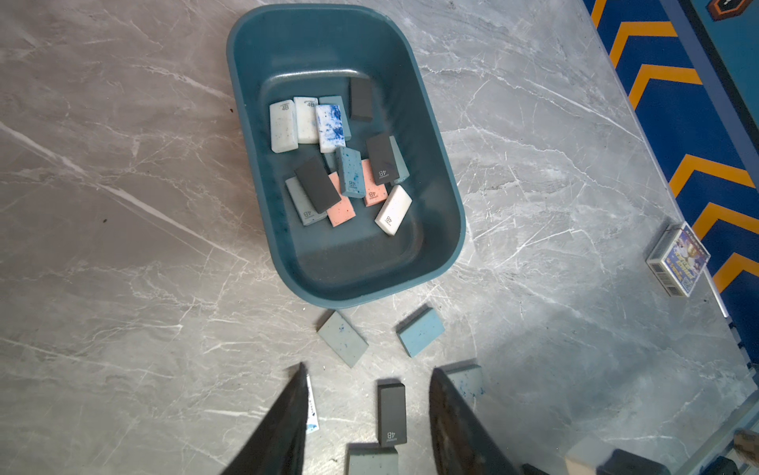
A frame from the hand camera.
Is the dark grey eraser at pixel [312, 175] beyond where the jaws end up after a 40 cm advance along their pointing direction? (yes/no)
no

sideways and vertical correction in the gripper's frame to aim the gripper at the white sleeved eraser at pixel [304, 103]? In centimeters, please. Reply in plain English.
In the gripper's frame, pointing the fingers straight at the white sleeved eraser at pixel [304, 103] calls for a shift of 6.8 cm to the left and 7.6 cm up.

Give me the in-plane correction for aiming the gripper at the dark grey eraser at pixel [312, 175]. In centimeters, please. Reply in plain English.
Shift it 5.4 cm to the left and 2.1 cm up.

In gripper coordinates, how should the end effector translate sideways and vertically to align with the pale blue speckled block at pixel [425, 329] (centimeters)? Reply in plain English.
In the gripper's frame, pointing the fingers straight at the pale blue speckled block at pixel [425, 329] calls for a shift of 5.4 cm to the right and 11.1 cm down.

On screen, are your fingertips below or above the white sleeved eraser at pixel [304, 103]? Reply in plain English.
The fingertips appear below the white sleeved eraser at pixel [304, 103] in the 2D image.

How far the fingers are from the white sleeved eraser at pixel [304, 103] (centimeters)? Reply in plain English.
Something like 25.7 cm.

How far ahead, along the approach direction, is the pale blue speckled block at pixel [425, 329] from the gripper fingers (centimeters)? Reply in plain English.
13.3 cm from the fingertips.

